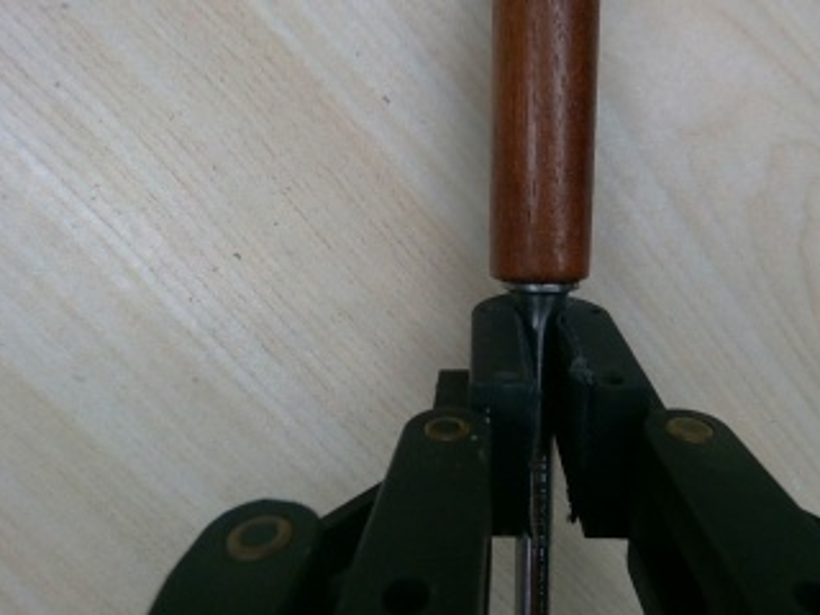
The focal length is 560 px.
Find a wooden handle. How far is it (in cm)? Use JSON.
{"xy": [544, 29], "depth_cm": 7.8}
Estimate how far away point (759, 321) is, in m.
0.128
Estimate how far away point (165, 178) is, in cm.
10.7
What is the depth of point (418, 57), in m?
0.112
